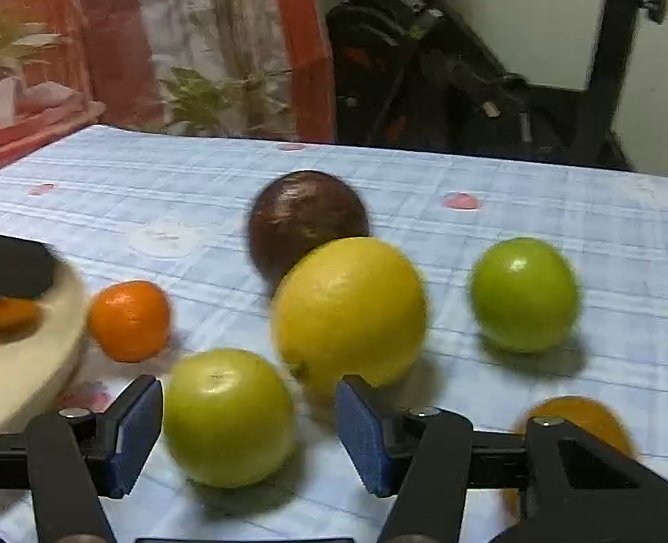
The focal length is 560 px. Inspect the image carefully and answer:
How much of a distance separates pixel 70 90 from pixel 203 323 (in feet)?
2.622

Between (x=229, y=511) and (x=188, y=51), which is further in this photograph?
(x=188, y=51)

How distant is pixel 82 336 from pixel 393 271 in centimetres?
13.0

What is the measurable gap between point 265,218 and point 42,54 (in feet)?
2.636

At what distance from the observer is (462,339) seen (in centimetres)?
24.0

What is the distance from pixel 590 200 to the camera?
13.40 inches

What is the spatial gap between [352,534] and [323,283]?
8.5cm

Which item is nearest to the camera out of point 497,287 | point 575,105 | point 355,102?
point 497,287

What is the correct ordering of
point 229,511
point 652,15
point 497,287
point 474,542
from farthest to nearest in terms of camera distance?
point 652,15, point 497,287, point 229,511, point 474,542

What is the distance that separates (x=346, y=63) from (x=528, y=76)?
437 millimetres

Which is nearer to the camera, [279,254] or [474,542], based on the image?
[474,542]

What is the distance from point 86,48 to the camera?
862mm

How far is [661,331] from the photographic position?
0.226 m

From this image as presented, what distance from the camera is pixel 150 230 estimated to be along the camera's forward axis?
14.16 inches

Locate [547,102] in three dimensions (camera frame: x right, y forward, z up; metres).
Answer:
(0.394, 0.941, 0.295)

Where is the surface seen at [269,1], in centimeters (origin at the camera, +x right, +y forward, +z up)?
(-11.6, 104.2, 54.2)

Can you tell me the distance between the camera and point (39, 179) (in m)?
0.477

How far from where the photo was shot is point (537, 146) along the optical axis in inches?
38.31

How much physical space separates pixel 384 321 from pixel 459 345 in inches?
2.38

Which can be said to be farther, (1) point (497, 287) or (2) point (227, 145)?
(2) point (227, 145)

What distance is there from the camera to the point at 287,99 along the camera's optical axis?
115.1 cm

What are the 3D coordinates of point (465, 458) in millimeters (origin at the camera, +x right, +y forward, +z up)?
(22, 86, -30)

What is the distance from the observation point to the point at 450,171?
0.400 meters
